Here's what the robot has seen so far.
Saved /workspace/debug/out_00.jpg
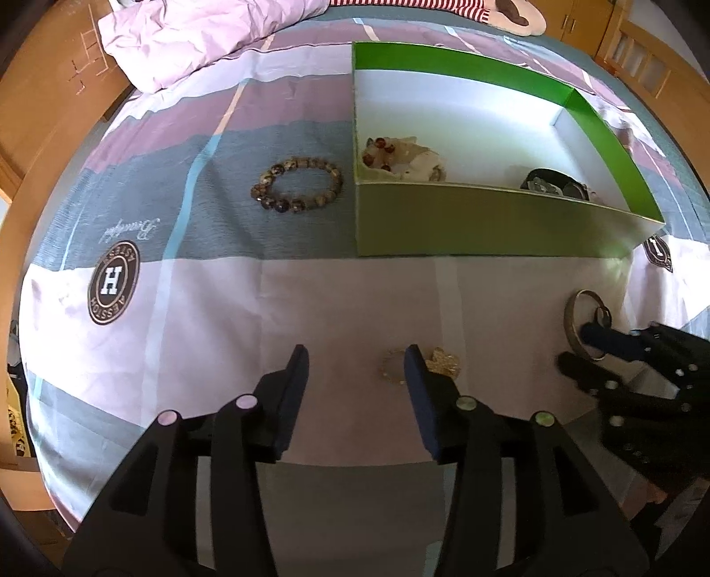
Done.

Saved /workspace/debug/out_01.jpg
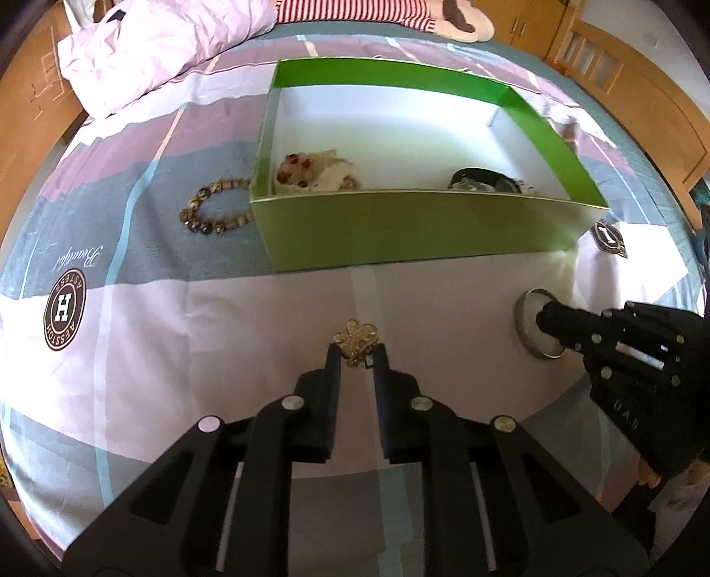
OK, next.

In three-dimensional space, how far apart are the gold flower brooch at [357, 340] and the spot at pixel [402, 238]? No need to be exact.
0.07 m.

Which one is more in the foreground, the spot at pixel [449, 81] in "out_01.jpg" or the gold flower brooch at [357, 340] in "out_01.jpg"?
The gold flower brooch at [357, 340] in "out_01.jpg".

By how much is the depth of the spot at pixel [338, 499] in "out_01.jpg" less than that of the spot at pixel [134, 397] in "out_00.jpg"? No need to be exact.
0.02 m.

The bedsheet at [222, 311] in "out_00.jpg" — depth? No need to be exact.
0.17 m.

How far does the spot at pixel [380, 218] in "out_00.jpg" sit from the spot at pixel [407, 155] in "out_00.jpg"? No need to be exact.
0.08 m.

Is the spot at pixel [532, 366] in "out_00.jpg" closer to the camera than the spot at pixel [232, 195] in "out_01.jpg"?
Yes.

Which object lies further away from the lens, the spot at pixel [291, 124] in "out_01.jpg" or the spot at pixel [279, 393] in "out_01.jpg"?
The spot at pixel [291, 124] in "out_01.jpg".

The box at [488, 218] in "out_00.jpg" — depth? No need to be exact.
0.14 m.

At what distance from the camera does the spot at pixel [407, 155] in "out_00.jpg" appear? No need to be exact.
0.19 m.

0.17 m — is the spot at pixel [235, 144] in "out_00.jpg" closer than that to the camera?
No.

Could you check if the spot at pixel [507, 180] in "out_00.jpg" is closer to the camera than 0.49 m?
Yes.

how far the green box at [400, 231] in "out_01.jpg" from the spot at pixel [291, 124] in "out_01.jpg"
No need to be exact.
0.20 m.

